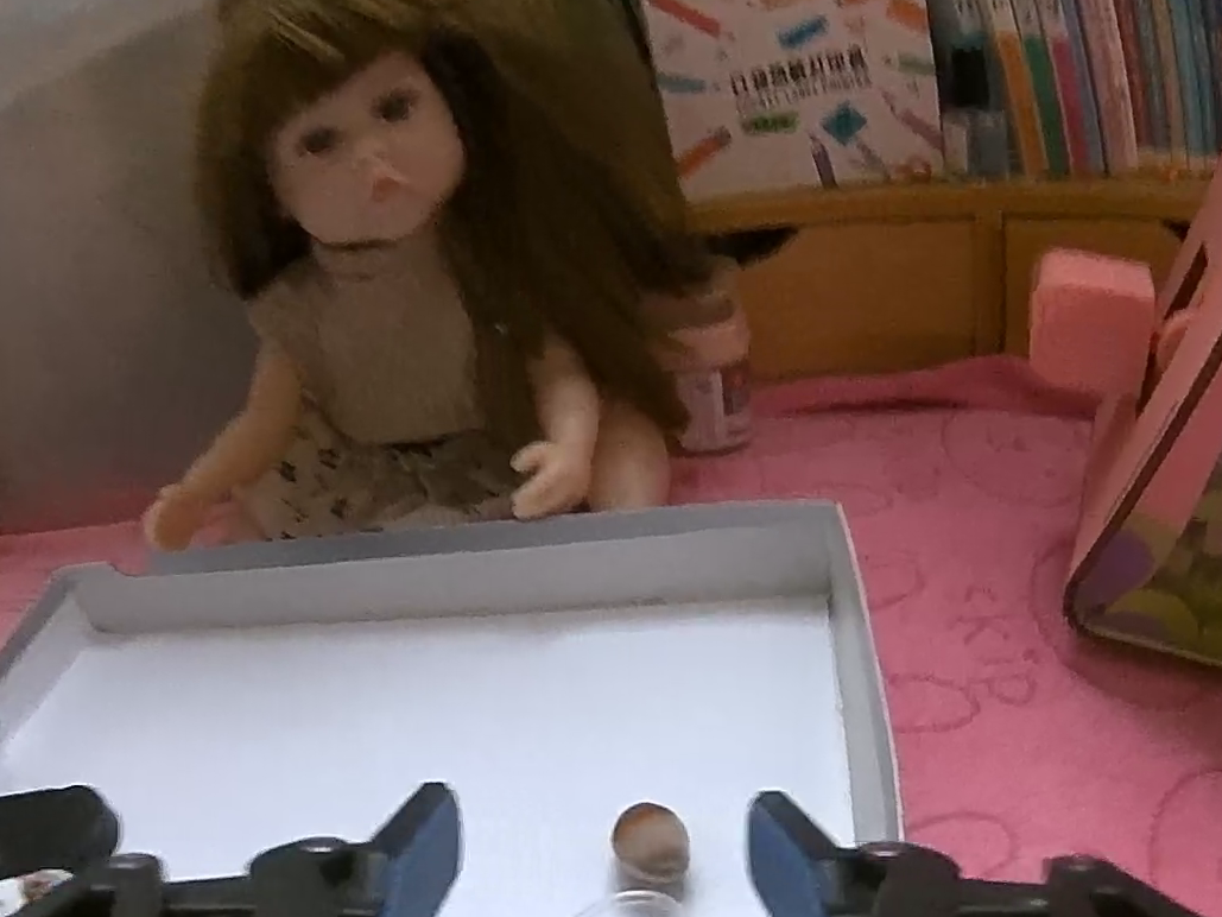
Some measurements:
Prompt: Counting pixel rows from the top of the image, which of the doll at [441, 202] or the small brown nut-like ball at [652, 840] has the higher row index?
Response: the small brown nut-like ball

Prompt: If the doll at [441, 202] and the small brown nut-like ball at [652, 840] swapped places, would the doll at [441, 202] end up farther left in the picture?
Response: no

